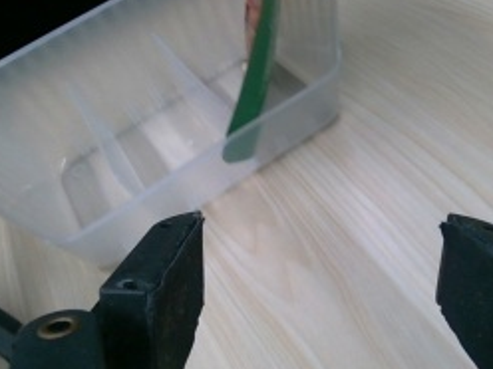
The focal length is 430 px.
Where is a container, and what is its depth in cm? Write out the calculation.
Location: (94, 116)
Edge pixels: (105, 5), (212, 197)
Size in pixels = sqrt((212 - 105)**2 + (197 - 5)**2) = 220 px
Actual size ~ 16.3 cm
Distance = focal length * actual size / size in pixels = 430 * 16.3 / 220 = 31.9 cm
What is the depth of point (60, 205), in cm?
33.4
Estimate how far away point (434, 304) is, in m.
0.236
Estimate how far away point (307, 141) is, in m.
0.323
